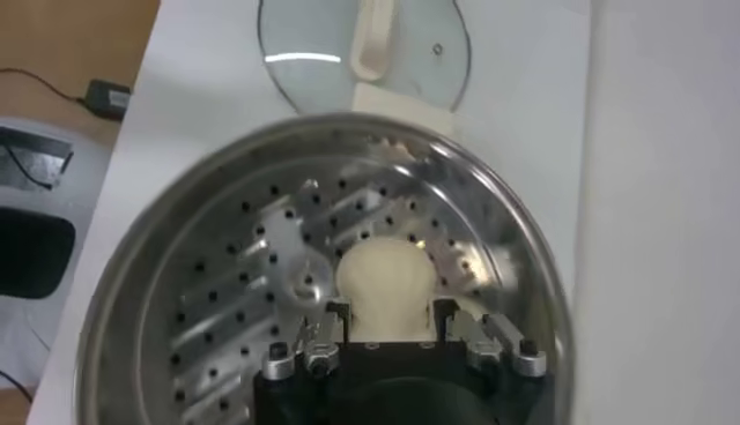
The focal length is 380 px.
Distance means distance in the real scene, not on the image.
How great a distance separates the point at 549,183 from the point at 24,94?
134.8cm

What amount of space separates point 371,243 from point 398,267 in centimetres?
2.3

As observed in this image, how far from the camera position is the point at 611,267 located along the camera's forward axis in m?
0.50

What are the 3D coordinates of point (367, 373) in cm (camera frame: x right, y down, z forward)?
(-0.2, 5.9, 14.6)

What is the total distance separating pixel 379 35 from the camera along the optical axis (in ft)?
1.44

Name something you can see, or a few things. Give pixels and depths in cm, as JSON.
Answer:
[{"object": "bun", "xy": [387, 278], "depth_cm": 23.7}]

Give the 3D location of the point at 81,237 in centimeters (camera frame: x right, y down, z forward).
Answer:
(-63.5, 3.8, 82.1)

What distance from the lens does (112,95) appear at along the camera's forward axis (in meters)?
1.09

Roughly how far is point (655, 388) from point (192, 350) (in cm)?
55.1

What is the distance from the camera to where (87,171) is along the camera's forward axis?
873mm

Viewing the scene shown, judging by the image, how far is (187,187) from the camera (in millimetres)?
231

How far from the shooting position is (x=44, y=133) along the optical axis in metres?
0.86

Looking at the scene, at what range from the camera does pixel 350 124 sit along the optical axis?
25.5cm

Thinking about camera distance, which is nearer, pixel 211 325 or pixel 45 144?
pixel 211 325

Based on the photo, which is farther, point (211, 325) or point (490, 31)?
point (490, 31)

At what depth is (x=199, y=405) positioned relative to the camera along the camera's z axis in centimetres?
26.1

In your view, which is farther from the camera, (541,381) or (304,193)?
(304,193)

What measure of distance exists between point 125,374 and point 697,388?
607mm
